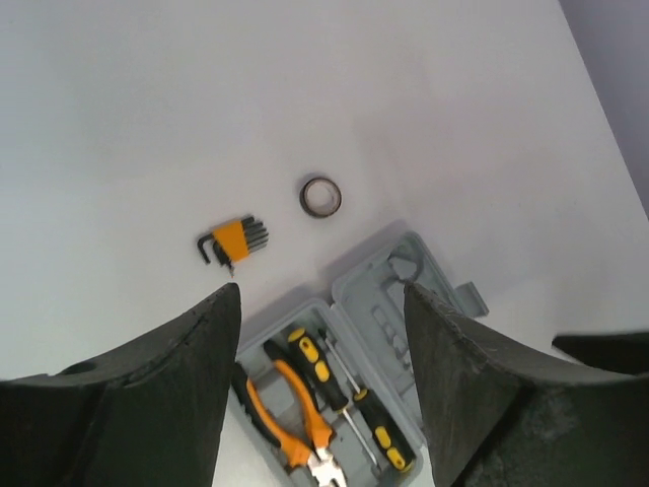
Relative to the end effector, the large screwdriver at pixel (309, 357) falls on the left.
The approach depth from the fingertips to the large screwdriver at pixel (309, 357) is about 6.6 cm.
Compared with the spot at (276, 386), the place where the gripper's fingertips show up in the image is higher.
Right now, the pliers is 26.5 cm from the gripper tips.
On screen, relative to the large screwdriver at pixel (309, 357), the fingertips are higher.
